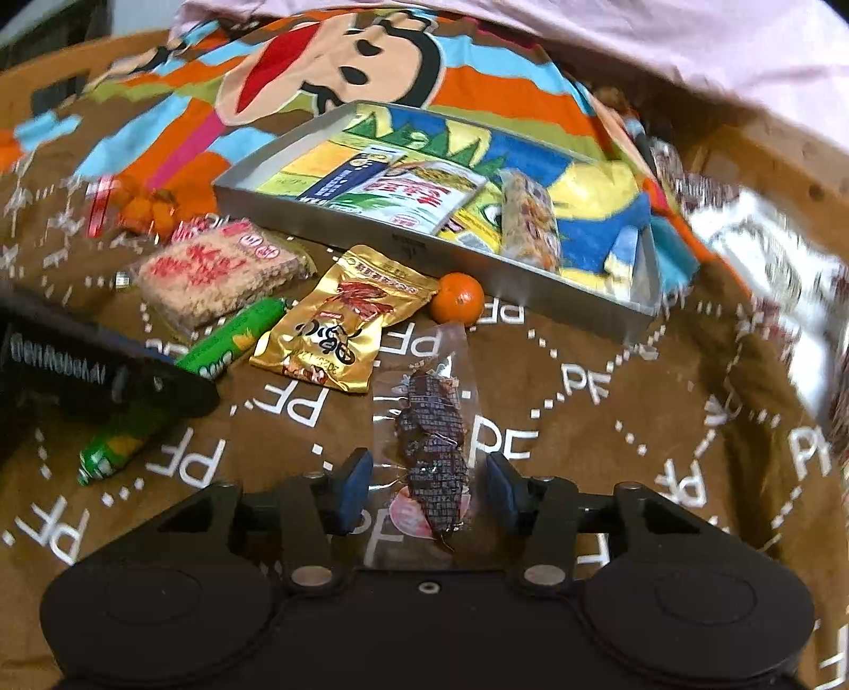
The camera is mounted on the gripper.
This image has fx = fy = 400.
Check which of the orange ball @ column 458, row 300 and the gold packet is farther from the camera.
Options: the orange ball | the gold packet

the orange ball

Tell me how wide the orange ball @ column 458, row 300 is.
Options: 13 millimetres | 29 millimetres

29 millimetres

